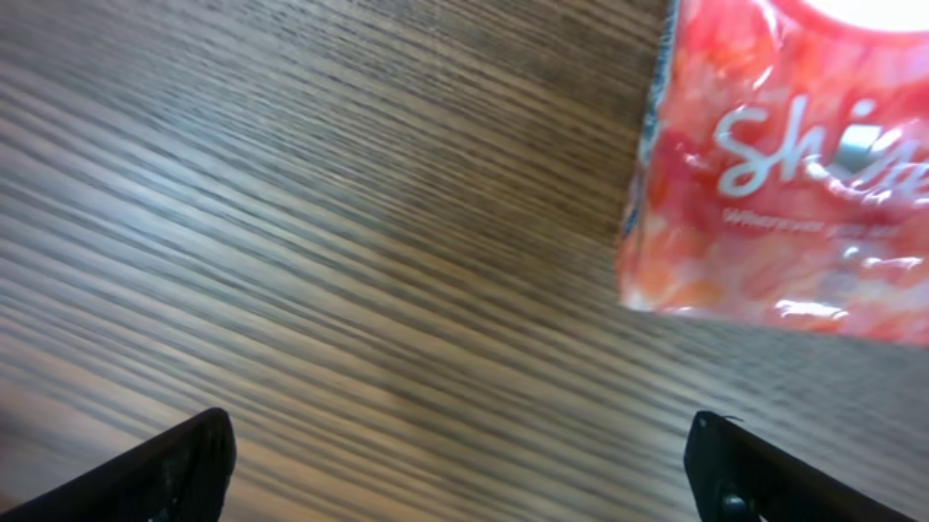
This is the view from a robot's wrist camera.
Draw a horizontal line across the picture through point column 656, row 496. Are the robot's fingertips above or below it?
In the picture, the robot's fingertips are above point column 656, row 496.
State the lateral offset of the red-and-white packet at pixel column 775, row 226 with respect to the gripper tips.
Estimate: 5.0 cm to the right.
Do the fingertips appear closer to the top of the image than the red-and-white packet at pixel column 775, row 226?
No.
